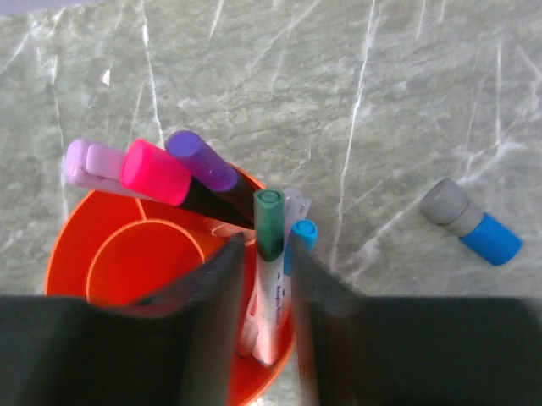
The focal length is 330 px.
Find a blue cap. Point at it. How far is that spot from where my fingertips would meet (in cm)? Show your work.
Where the fingertips would meet: at (265, 242), depth ≈ 14.9 cm
Blue cap: at (489, 240), depth ≈ 23.0 cm
Forward = object depth - fingertip depth = 23.0 - 14.9 = 8.1 cm
Right of the fingertips ≈ 15.4 cm
Down from the fingertips ≈ 0.9 cm
Distance = √(forward² + right² + down²) = √(8.1² + 15.4² + 0.9²) = 17.4 cm
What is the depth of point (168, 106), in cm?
30.9
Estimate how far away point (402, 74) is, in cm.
28.8
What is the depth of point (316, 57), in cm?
30.1
